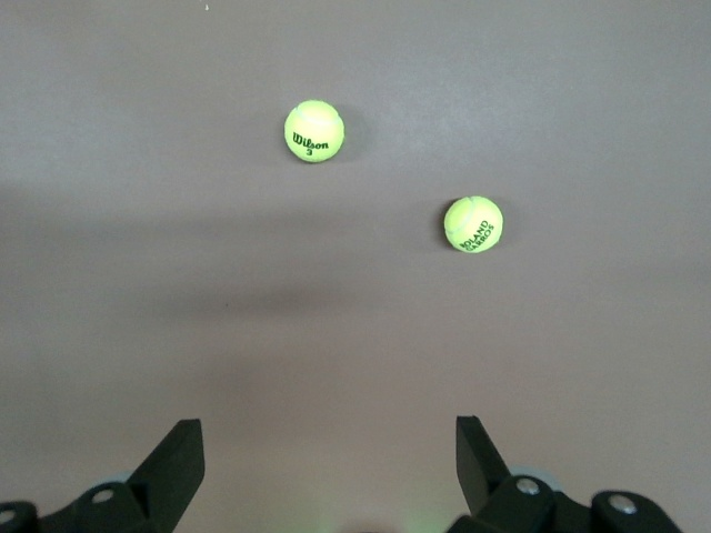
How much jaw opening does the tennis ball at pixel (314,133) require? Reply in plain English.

In reality, the tennis ball at pixel (314,133) is 6.6 cm wide.

